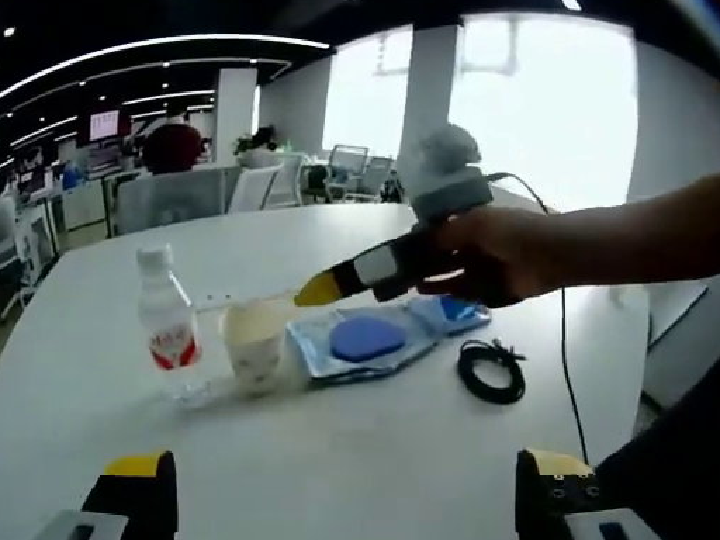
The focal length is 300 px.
shallower of point (x=468, y=419) and the white table seen at (x=346, y=450): The white table seen at (x=346, y=450).
lens-to-point (x=229, y=93) distance: 170.8 inches.
farther item, point (x=260, y=97) vs the cream paper cup seen at (x=258, y=341): Point (x=260, y=97).
camera depth of point (x=373, y=83): 136.3 inches.
measured distance the cream paper cup seen at (x=258, y=341) to the white table seen at (x=346, y=450): 5.5 inches.
point (x=418, y=336) camera range: 16.0 inches.
point (x=317, y=470) depth estimate: 8.9 inches.
straight-line distance point (x=418, y=336) to point (x=229, y=93): 224.3 inches.
